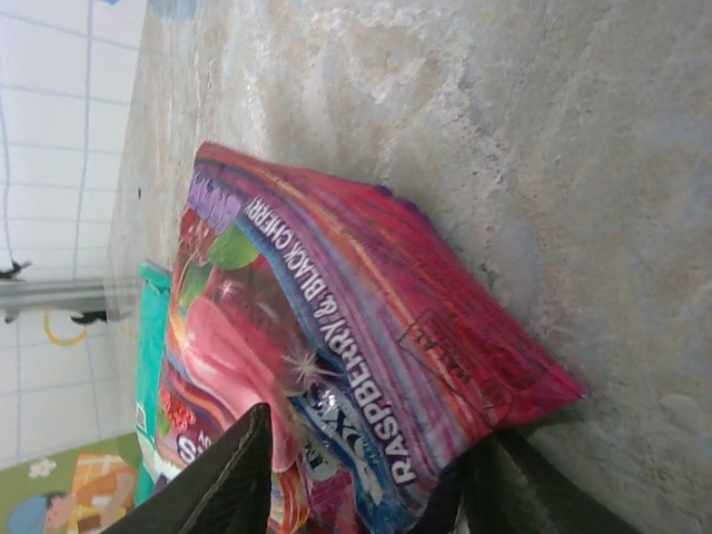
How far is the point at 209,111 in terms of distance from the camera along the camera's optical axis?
0.763ft

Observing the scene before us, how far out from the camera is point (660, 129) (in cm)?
6.5

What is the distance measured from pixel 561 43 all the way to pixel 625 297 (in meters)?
0.045

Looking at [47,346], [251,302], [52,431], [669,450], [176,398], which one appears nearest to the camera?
[669,450]

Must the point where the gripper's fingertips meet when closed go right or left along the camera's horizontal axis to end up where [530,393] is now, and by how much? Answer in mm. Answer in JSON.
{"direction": "right", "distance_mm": 27}

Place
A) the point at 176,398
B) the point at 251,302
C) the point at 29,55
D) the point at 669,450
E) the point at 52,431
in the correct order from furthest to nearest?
the point at 52,431
the point at 29,55
the point at 176,398
the point at 251,302
the point at 669,450

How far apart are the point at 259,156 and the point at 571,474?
0.156m

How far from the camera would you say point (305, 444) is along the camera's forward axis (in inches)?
3.45

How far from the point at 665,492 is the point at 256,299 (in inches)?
3.23

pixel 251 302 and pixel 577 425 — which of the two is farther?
pixel 251 302

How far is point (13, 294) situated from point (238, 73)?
69.2cm

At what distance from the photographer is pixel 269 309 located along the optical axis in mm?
95

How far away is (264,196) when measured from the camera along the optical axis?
4.08 inches

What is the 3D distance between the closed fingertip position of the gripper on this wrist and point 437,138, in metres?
0.067

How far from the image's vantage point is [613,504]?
0.073 metres

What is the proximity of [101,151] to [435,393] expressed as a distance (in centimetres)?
55.4

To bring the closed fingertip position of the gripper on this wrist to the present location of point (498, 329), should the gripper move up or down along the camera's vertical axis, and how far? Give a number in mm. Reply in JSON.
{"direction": "up", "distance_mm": 23}

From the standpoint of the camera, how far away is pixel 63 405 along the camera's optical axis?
660 millimetres

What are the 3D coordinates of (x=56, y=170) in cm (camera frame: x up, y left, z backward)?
(11.4, 35.7, -50.6)

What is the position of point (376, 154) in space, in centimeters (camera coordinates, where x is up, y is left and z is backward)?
(3.1, -0.4, -12.0)

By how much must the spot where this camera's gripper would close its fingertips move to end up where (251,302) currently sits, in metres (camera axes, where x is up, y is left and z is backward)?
(0.027, 0.027, -0.005)

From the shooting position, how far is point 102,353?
72.3 cm

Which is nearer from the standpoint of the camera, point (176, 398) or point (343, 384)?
point (343, 384)

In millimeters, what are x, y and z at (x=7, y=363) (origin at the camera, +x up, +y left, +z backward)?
(-144, 533, -650)

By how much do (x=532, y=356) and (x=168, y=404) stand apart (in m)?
0.109

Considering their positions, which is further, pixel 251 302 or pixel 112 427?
pixel 112 427

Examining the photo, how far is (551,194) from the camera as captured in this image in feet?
0.260
